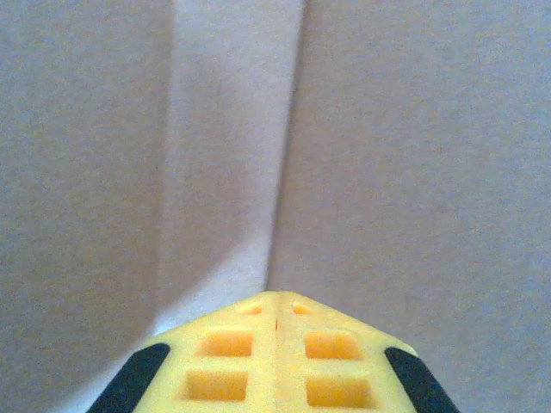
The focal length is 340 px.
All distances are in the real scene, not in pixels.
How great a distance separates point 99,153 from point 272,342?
0.049 metres

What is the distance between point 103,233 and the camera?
2.65 inches

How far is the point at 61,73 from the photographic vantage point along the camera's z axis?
0.193 ft

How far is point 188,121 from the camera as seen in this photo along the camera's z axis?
0.074m

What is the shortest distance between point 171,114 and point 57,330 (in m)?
0.049

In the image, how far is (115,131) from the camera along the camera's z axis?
6.5cm

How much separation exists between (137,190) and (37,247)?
0.020 m

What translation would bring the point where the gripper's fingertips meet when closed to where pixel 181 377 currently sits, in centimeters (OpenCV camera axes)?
(-1.7, -0.1, -3.9)

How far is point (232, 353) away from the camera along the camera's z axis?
0.072 meters

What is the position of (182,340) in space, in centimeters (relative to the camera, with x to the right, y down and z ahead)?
(-1.8, 2.6, 6.5)

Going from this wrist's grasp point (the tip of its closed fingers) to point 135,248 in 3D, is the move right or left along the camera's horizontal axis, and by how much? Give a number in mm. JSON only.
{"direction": "left", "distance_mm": 31}

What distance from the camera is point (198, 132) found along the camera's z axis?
0.076 metres

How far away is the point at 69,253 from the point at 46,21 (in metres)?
0.042

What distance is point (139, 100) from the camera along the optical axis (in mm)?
67

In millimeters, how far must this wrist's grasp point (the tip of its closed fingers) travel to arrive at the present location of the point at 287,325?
24

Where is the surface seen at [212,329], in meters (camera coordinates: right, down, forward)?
(-0.013, 0.026, 0.070)

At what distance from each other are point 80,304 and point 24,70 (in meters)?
0.044

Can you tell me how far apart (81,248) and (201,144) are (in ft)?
0.107

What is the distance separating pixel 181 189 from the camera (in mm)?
75

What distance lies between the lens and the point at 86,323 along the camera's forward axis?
69 mm

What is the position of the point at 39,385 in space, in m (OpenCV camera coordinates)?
(-0.048, 0.037, 0.068)
